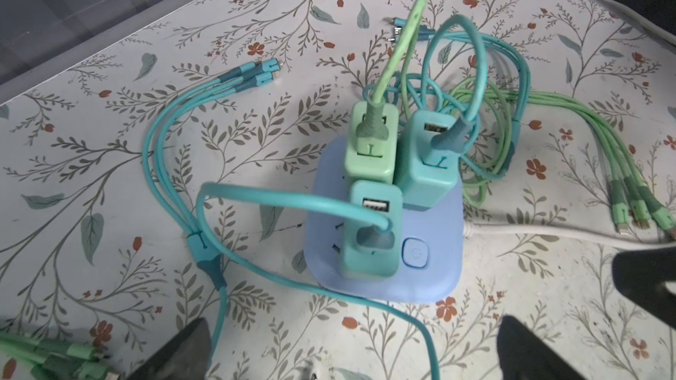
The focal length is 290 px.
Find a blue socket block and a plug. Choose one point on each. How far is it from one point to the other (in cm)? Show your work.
Blue socket block: pixel (371, 251), depth ≈ 12.7 cm
Plug: pixel (371, 139), depth ≈ 13.5 cm
Difference across the image ≈ 4.6 cm
Depth difference = 13.5 - 12.7 = 0.8 cm
Total distance = sqrt(difference across the image^2 + depth difference^2) = sqrt(4.6^2 + 0.8^2) = 4.7 cm
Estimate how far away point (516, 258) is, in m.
0.208
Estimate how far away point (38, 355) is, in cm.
16.4
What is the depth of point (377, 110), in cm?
11.4
